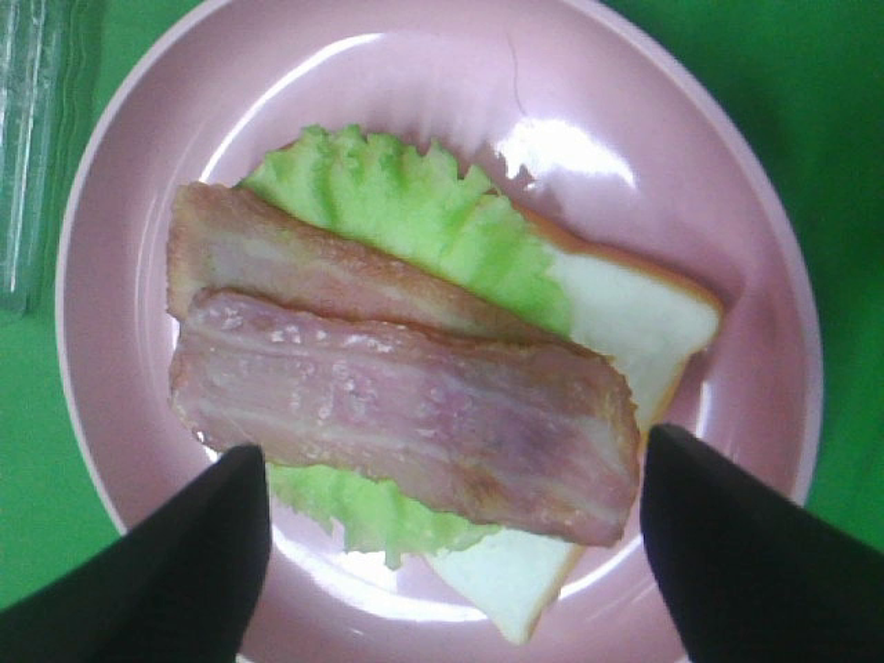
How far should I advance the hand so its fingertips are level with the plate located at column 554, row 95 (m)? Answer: 0.091
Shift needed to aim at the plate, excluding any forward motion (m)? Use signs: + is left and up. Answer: [-0.026, +0.065]
